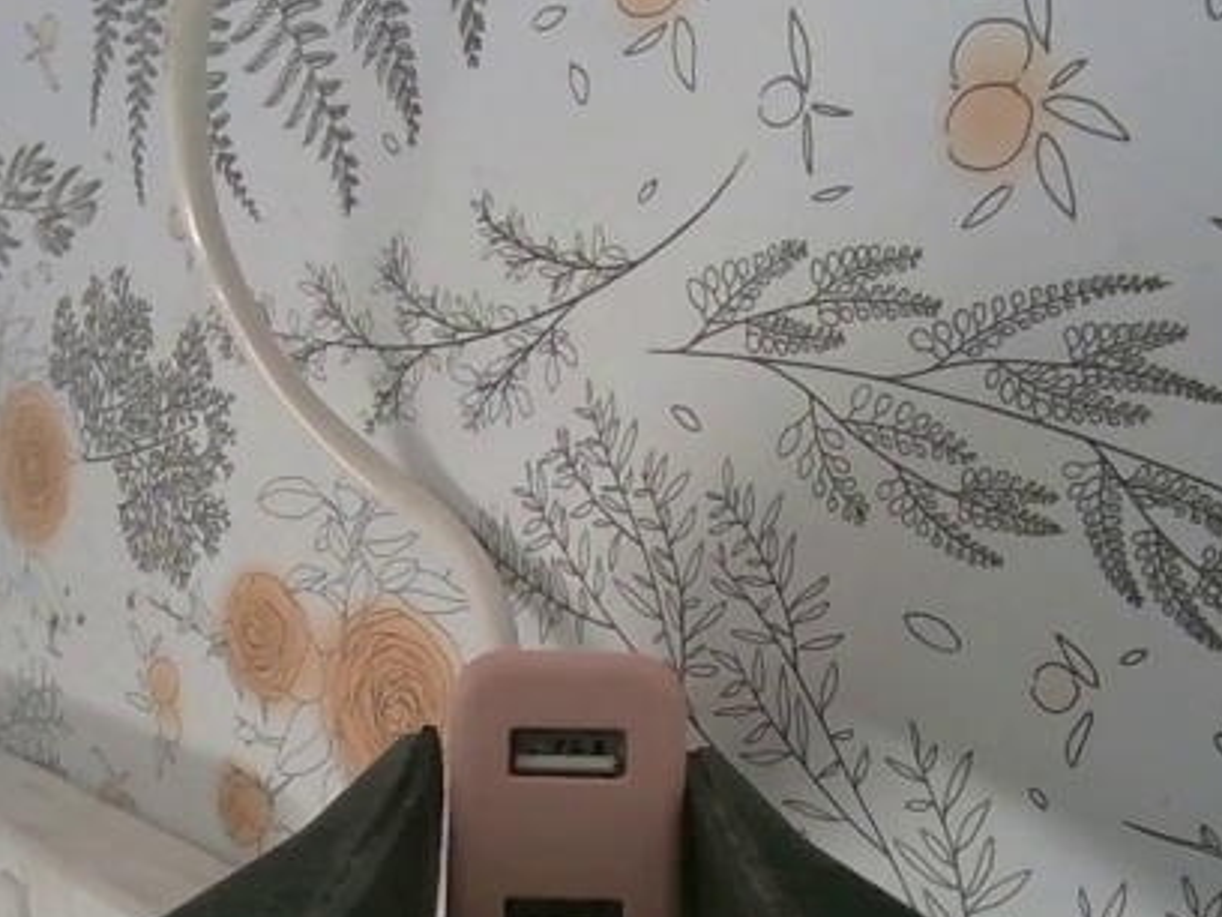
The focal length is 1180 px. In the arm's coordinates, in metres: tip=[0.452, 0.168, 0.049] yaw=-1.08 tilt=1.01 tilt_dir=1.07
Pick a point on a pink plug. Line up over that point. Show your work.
Pink plug: pixel (561, 840)
Where the gripper would land: (710, 731)
Gap right in the picture ≈ 0.015 m (measured in the arm's xy plane; from this camera angle, the point appears left of the landing spot)
Gap up in the picture ≈ -0.004 m
Picture right, in the arm's axes = (cos(yaw), sin(yaw)) = (cos(-1.08), sin(-1.08)) = (0.471, -0.882)
Picture up, in the arm's axes = (-sin(yaw), cos(yaw)) = (0.882, 0.471)
Move = gap right · picture right + gap up · picture up = 0.015 · (0.471, -0.882) + (-0.004) · (0.882, 0.471) = (0.004, -0.015) m
New position = tip + move = (0.452, 0.168) + (0.004, -0.015) = (0.456, 0.153) m
Length of the move = √(0.004² + (-0.015)²) = 0.016 m
Lined up to begin with (within 0.02 m)? 0.016 < 0.02, so yes
